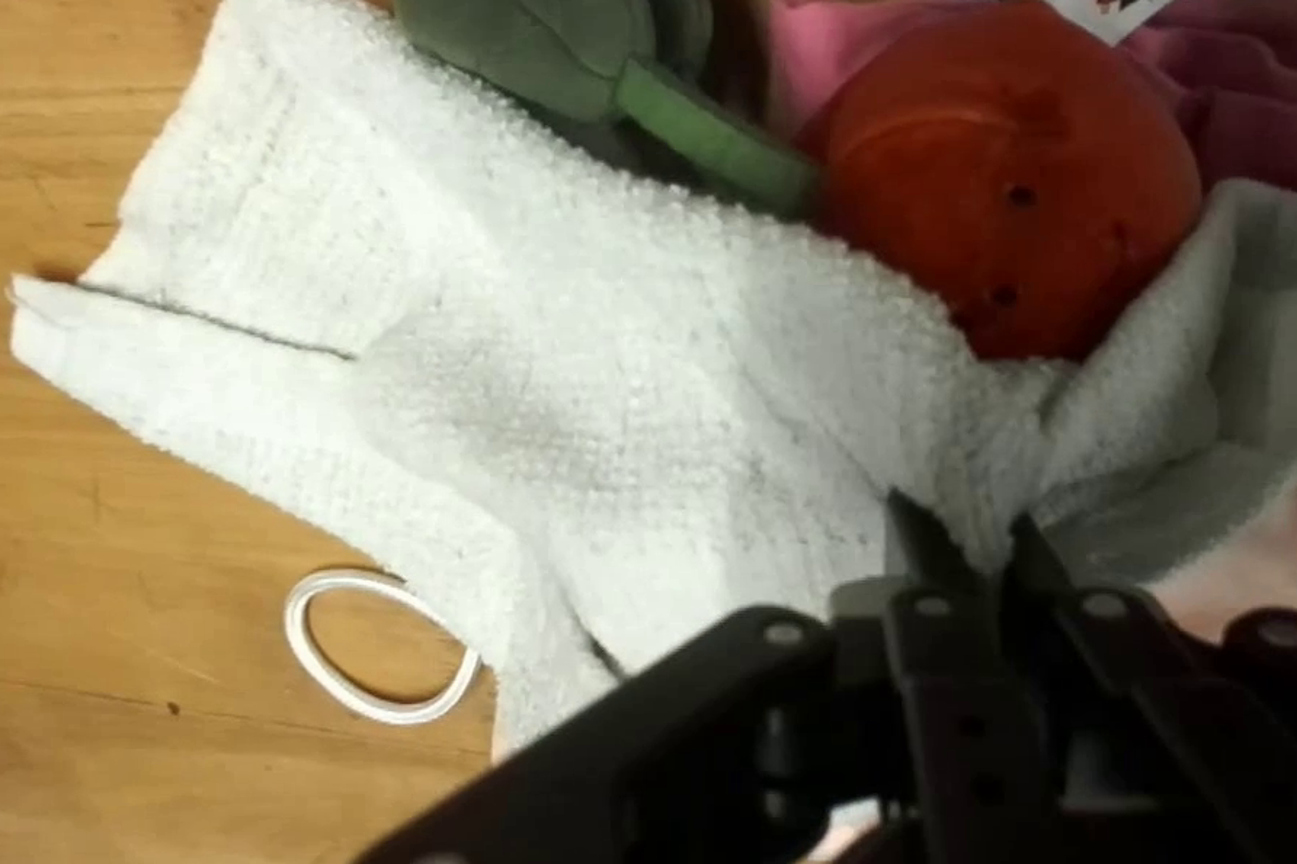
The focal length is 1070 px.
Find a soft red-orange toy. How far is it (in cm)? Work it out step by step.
Pixel: (996, 138)
Opposite edges: (872, 60), (1146, 284)
Span in the image = √((1146 − 872)² + (284 − 60)²) = 354 px
Real span ≈ 5.7 cm
Depth = focal length × real span / span in the image = 1070 × 5.7 / 354 = 17.2 cm
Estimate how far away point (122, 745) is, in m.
0.42
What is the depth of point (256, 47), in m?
0.26
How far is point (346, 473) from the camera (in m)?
0.30
